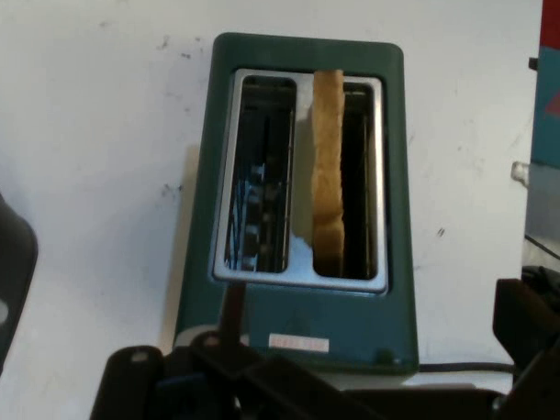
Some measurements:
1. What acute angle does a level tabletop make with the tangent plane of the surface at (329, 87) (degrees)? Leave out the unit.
13
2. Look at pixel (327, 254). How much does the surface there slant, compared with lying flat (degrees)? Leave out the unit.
71
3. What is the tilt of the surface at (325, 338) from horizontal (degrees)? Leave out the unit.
2
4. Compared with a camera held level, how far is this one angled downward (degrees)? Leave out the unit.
66
